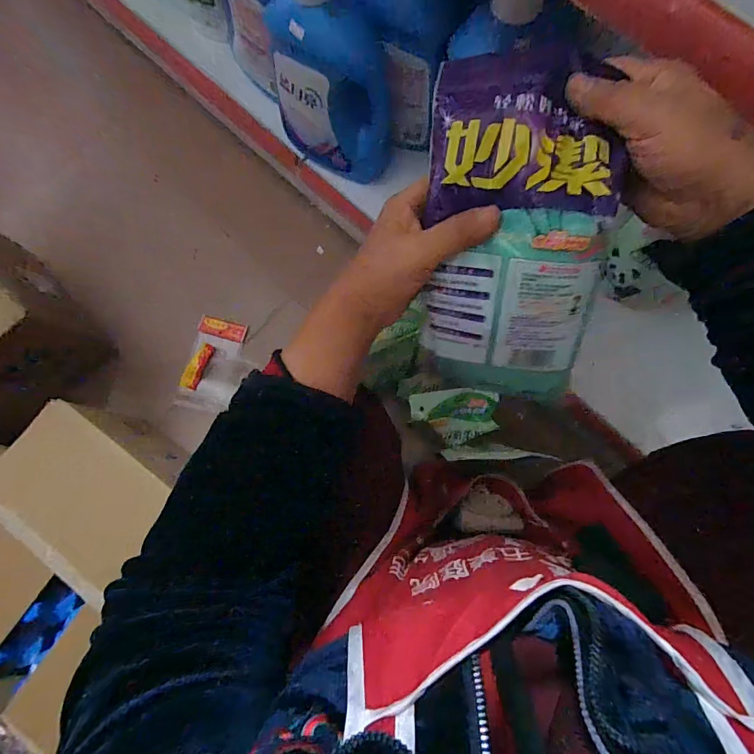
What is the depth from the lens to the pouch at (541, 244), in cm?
28.3
